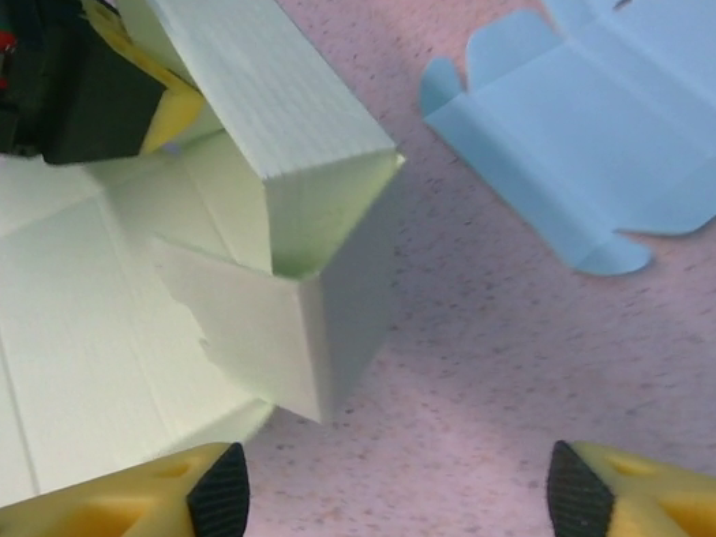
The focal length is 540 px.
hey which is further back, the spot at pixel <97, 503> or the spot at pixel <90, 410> the spot at pixel <90, 410>
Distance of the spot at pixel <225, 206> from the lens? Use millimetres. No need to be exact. 266 mm
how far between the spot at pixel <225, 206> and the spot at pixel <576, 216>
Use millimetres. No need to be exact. 213 mm
